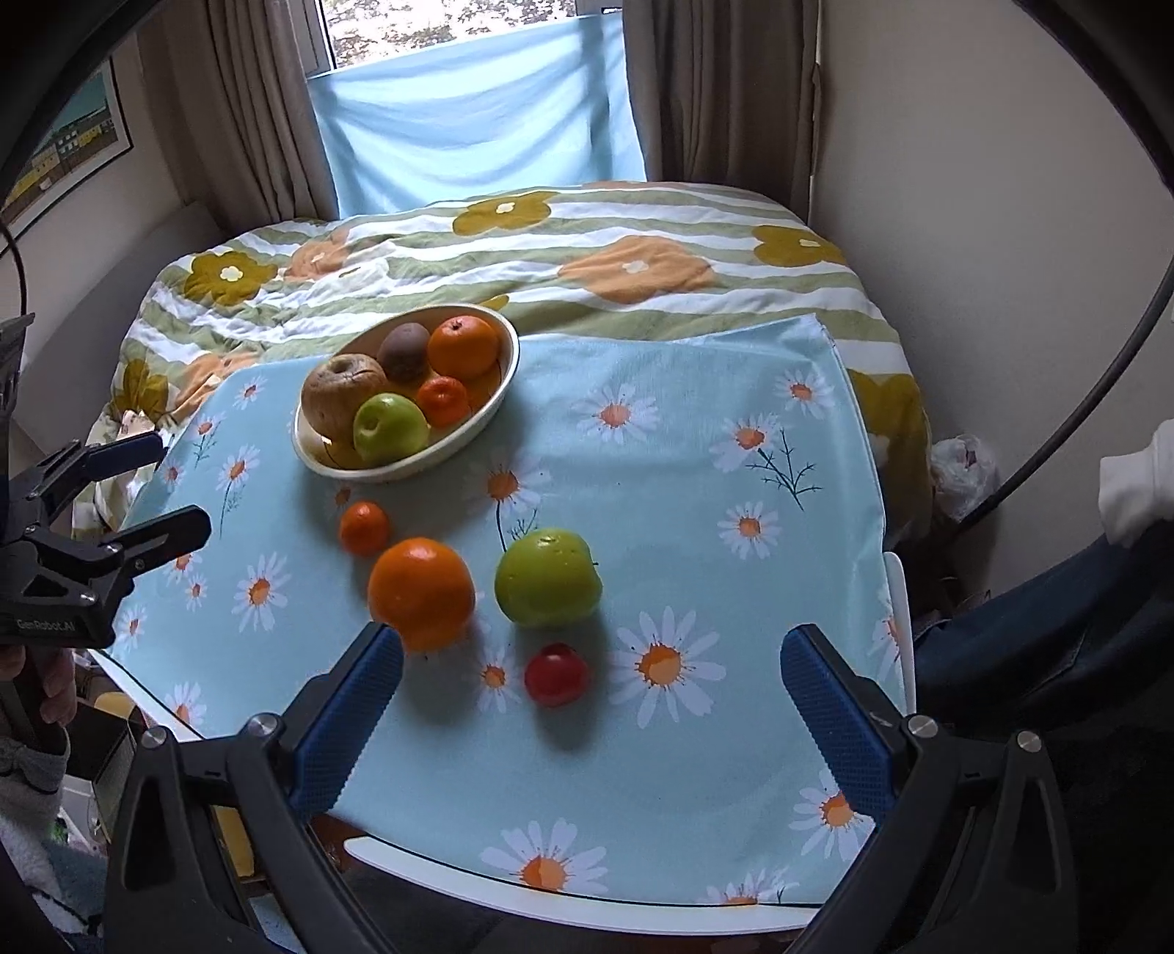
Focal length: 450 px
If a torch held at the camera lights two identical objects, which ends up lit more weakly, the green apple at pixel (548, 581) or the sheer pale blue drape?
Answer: the sheer pale blue drape
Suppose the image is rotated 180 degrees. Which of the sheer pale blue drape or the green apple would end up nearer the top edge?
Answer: the green apple
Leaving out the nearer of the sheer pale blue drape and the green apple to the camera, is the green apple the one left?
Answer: no
